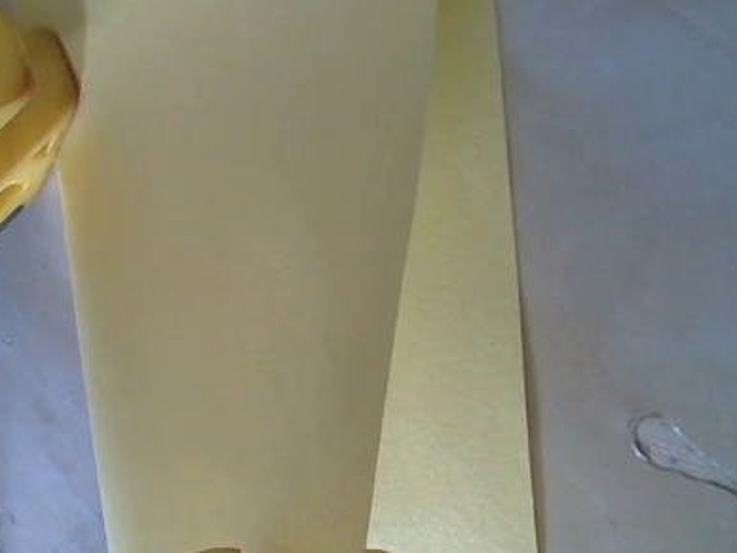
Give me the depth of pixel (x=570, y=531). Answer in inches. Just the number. 3.6
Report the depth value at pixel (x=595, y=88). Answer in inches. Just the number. 2.8
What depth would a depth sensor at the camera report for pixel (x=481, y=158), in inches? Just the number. 3.2
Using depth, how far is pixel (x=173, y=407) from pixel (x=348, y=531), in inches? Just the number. 1.9
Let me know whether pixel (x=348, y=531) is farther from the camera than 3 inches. yep
